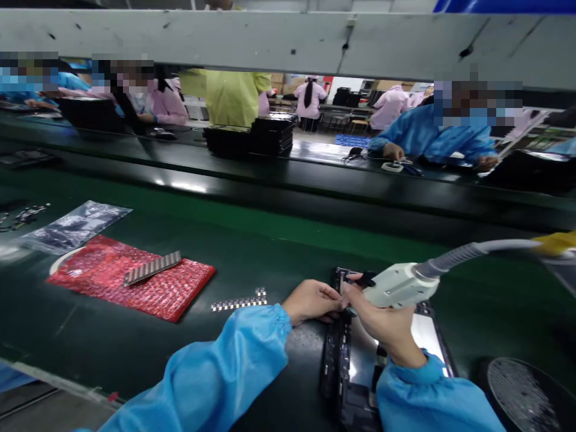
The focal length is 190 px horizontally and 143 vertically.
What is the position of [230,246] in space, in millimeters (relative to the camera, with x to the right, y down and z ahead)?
(-140, 97, 447)

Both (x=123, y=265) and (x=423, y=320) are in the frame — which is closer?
(x=423, y=320)

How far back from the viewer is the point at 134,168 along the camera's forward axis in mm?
758

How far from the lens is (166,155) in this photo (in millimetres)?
937

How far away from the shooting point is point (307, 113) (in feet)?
10.602

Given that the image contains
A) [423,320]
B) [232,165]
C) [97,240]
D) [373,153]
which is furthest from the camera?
[373,153]

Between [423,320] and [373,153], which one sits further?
[373,153]

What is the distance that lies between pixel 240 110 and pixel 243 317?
1603 mm

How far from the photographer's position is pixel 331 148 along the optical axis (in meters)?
1.094

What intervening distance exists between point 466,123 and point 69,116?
219.9 centimetres

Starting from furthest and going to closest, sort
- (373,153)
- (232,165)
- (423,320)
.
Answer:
(373,153) > (232,165) > (423,320)

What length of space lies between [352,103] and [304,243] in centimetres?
388.7

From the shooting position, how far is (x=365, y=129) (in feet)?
11.021

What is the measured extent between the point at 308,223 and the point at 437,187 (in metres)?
0.869

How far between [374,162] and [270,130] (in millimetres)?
581

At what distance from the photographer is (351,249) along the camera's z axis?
451 millimetres

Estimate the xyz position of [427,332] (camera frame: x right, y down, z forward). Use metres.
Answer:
(0.224, 0.247, 0.307)

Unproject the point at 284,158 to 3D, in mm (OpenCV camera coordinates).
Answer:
(-21, -390, 942)

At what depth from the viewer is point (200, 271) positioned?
1.213 ft

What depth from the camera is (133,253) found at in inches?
15.91

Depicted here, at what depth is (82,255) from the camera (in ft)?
1.196

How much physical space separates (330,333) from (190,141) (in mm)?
1264
